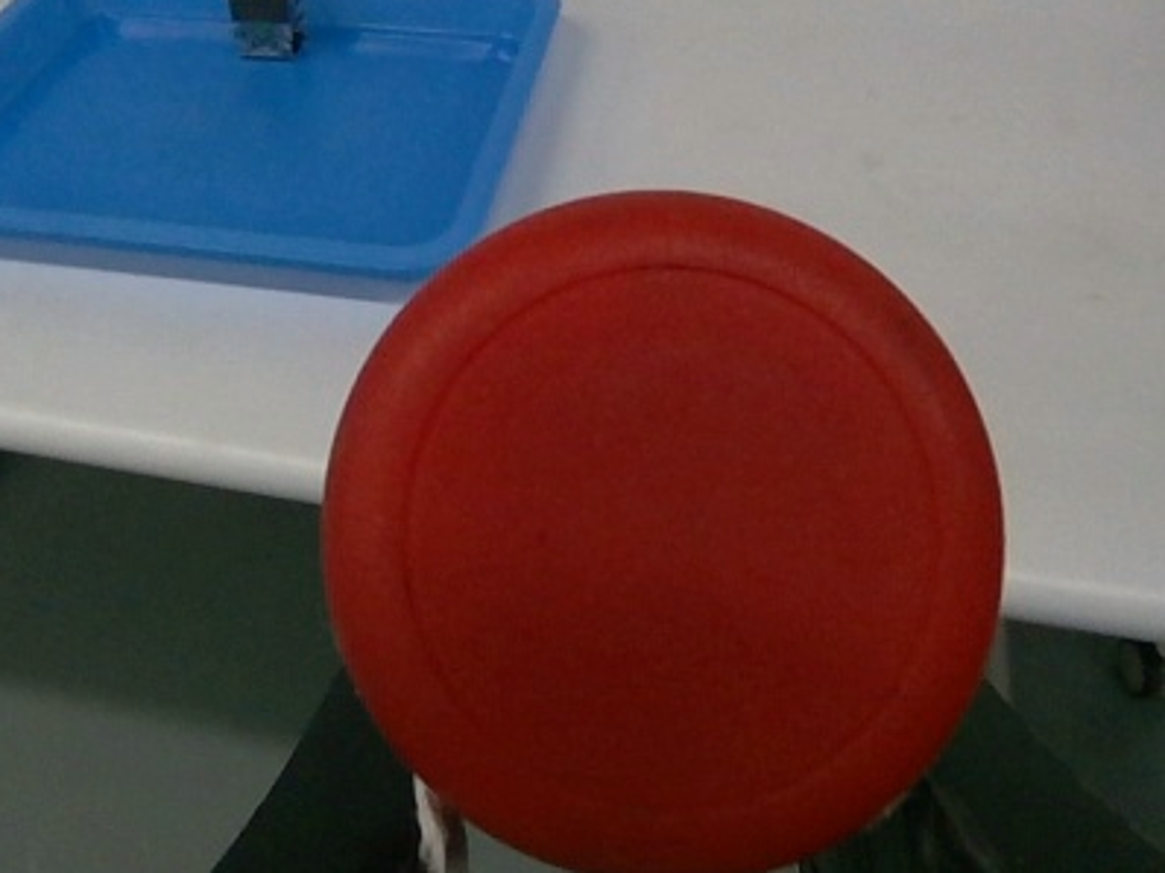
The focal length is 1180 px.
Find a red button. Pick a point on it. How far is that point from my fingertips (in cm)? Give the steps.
Where the fingertips would meet: pixel (614, 543), depth ≈ 10.0 cm
Red button: pixel (662, 540), depth ≈ 6.3 cm
Forward = object depth - fingertip depth = 6.3 - 10.0 = -3.7 cm
Right of the fingertips ≈ -0.1 cm
Down from the fingertips ≈ -0.8 cm
Total distance = √(forward² + right² + down²) = √((-3.7)² + (-0.1)² + (-0.8)²) = 3.8 cm
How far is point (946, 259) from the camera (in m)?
0.536
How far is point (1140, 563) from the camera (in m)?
0.411
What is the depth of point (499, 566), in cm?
6.4
